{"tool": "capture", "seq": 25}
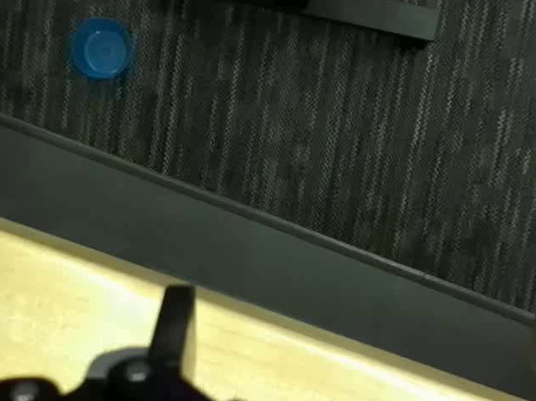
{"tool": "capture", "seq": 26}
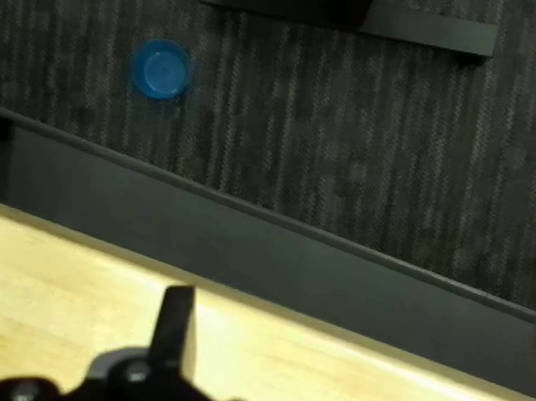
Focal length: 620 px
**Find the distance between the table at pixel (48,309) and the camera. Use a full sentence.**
From the viewpoint of this photo, the table at pixel (48,309) is 1.1 ft away.

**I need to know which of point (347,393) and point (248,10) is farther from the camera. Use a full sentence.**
Depth comparison of point (347,393) and point (248,10): the farther is point (248,10).

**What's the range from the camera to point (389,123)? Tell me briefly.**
Point (389,123) lies at roughly 4.3 ft from the camera.

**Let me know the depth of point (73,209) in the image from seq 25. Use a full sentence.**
From where the picture was taken, point (73,209) in the image from seq 25 is about 4.1 ft away.

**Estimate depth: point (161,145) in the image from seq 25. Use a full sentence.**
The range from the camera to point (161,145) in the image from seq 25 is 4.2 ft.

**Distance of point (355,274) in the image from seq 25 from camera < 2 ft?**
no

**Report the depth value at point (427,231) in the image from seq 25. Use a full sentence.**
In camera coordinates, point (427,231) in the image from seq 25 has a depth of 4.2 ft.

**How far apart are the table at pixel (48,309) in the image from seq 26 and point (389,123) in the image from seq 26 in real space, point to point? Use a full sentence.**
Measured in 3D, the distance from the table at pixel (48,309) in the image from seq 26 to point (389,123) in the image from seq 26 is 3.5 ft.

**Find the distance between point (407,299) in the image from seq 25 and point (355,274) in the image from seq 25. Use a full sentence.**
In the real scene, point (407,299) in the image from seq 25 and point (355,274) in the image from seq 25 are separated by 0.4 ft, point to point.

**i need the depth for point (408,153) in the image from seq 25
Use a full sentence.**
Point (408,153) in the image from seq 25 sits 4.1 ft from the camera.

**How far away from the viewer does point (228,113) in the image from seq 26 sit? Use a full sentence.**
Relative to the camera, point (228,113) in the image from seq 26 sits at a depth of 4.4 ft.

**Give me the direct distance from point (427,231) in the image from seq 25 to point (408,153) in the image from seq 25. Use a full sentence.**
As the crow flies, point (427,231) in the image from seq 25 to point (408,153) in the image from seq 25 is 0.5 ft.

